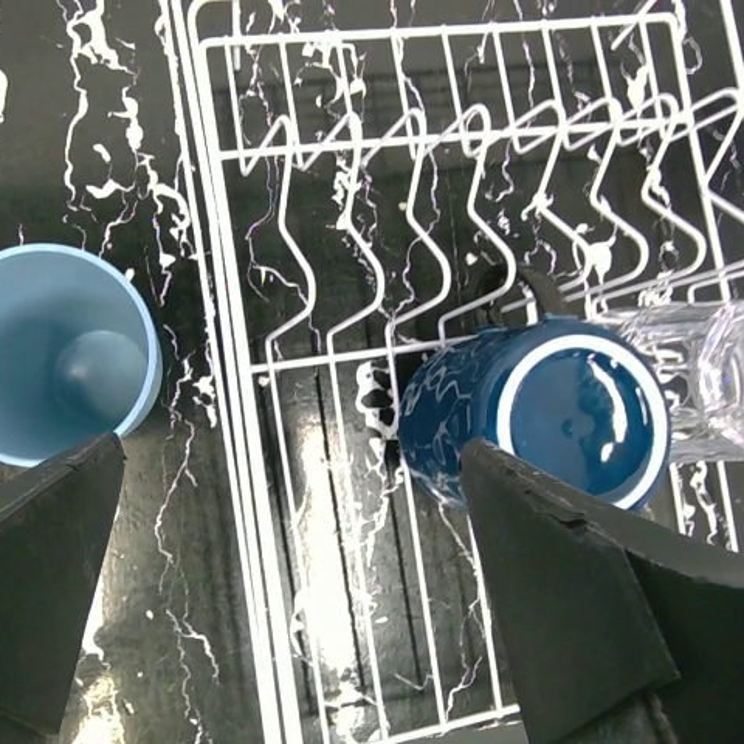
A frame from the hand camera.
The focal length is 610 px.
<question>Determine whether the gripper is lined up with the rack at pixel (372, 185) to a tolerance of 40 millimeters.</question>
<answer>no</answer>
<question>How much approach distance remains between the fingertips and the light blue cup at pixel (42, 352)? No need to be exact. Reply in plain English.</question>
<answer>Approx. 113 millimeters.</answer>
<question>Right or left: which way to slide the gripper toward the light blue cup at pixel (42, 352)? Reply in plain English.</question>
<answer>The answer is left.</answer>
<question>Report the distance the rack at pixel (372, 185) lies ahead of the fingertips along the gripper's heading. No need to be exact. Reply in plain English.</question>
<answer>Something like 220 millimeters.</answer>
